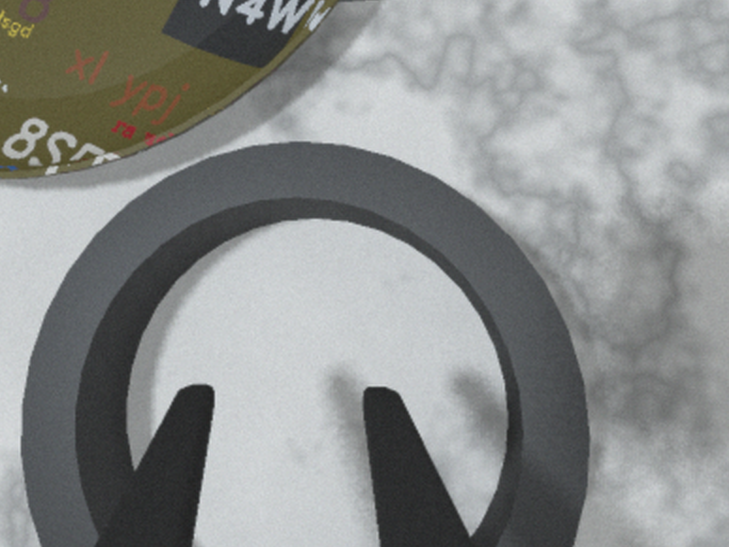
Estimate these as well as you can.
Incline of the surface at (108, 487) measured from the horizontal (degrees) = 90
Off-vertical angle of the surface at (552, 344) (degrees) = 90
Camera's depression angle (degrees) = 83
